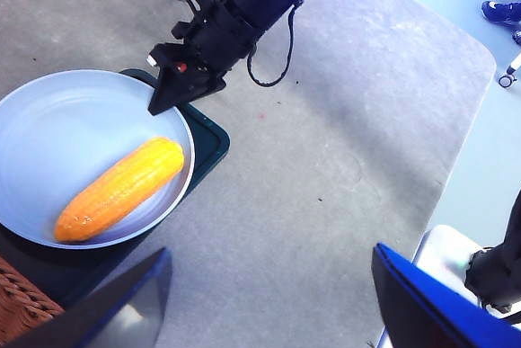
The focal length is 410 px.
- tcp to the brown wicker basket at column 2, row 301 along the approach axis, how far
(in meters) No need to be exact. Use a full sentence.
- The remaining forward travel before the fingers are even with the brown wicker basket at column 2, row 301 is 0.14 m.
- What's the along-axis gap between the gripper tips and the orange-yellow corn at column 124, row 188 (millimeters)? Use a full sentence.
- Measured along the approach axis, the fingertips are short of the orange-yellow corn at column 124, row 188 by 251 mm.
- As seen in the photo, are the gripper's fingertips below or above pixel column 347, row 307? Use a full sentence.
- In the photo, the gripper's fingertips are above pixel column 347, row 307.
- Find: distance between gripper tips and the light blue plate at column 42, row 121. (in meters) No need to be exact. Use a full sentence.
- Measured at the fingertips, my distance to the light blue plate at column 42, row 121 is 0.41 m.
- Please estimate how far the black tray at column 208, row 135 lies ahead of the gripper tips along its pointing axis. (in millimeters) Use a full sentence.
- Along where the gripper points, the separation between its tips and the black tray at column 208, row 135 is 371 mm.
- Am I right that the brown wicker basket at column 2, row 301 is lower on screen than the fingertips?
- Yes.
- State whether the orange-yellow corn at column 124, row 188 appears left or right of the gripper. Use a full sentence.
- To grasp the orange-yellow corn at column 124, row 188, the jaws have to slide left.
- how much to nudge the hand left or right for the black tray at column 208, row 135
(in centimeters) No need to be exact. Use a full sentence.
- To line the gripper up with the black tray at column 208, row 135, it needs to move 8 cm to the left.
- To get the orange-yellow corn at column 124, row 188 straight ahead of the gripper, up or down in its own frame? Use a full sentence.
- For pointing at the orange-yellow corn at column 124, row 188, the required vertical shift in the end effector's frame is down.
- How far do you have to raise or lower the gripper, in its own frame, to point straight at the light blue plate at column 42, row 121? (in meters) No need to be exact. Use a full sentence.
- In gripper coordinates, the vertical correction needed to align with the light blue plate at column 42, row 121 is 0.05 m down.
